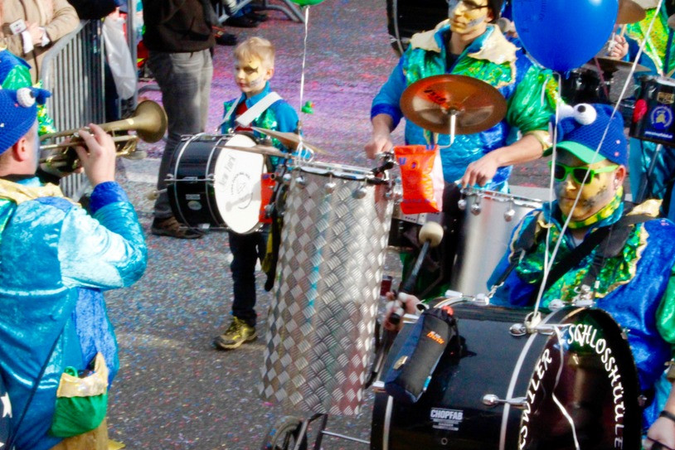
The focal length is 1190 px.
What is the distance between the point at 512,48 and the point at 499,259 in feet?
3.56

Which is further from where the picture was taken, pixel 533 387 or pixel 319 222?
pixel 319 222

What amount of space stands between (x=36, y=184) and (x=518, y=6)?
2436mm

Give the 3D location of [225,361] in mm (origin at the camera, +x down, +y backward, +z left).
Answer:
(711, -6183, 584)

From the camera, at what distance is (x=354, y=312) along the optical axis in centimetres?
444

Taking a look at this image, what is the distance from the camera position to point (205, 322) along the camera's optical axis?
21.8 feet

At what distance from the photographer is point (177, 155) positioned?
6.13m

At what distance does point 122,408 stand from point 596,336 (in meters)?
2.71

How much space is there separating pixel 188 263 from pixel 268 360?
2993 millimetres

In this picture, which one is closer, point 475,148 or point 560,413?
point 560,413

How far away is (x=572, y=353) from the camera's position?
3766 mm

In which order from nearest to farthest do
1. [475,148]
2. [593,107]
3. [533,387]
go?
[533,387]
[593,107]
[475,148]

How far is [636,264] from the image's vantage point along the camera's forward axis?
12.7 ft

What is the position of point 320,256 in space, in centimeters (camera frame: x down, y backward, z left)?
(12, -445, 6)

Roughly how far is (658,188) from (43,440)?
4.06 meters

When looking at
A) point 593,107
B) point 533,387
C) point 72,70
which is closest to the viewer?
point 533,387

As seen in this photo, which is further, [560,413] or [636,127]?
[636,127]

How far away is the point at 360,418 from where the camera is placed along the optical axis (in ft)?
18.4

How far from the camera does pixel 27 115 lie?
3509 millimetres

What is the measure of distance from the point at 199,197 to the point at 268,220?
2.87 ft

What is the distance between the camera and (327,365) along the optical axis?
4.42 metres

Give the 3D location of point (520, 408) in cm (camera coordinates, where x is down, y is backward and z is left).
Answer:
(55, -357, -55)

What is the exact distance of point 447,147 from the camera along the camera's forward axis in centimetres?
542
